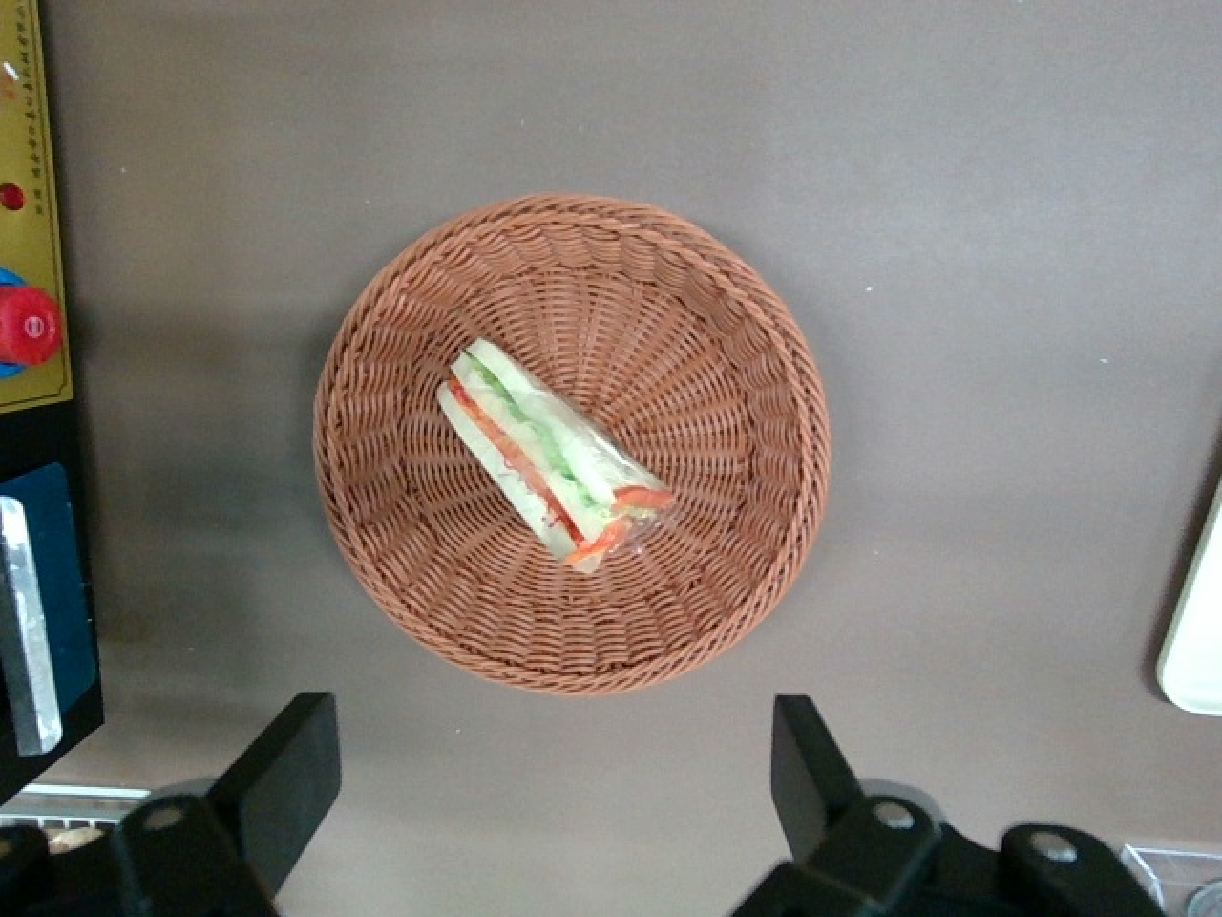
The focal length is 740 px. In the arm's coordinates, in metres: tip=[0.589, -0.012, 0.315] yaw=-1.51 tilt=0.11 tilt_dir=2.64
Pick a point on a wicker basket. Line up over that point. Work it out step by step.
Wicker basket: pixel (631, 310)
Where the gripper would land: (613, 462)
Gap right in the picture ≈ 0.006 m
Gap up in the picture ≈ 0.072 m
Picture right, in the arm's axes = (cos(yaw), sin(yaw)) = (cos(-1.51), sin(-1.51)) = (0.061, -0.998)
Picture up, in the arm's axes = (-sin(yaw), cos(yaw)) = (0.998, 0.061)
Move = gap right × picture right + gap up × picture up = 0.006 × (0.061, -0.998) + 0.072 × (0.998, 0.061) = (0.072, -0.002) m
Goal = tip + move = (0.589, -0.012) + (0.072, -0.002) = (0.661, -0.014) m
Length of the move = √(0.072² + (-0.002)²) = 0.072 m
Lined up already (within 0.02 m)? 0.072 ≥ 0.02, so no
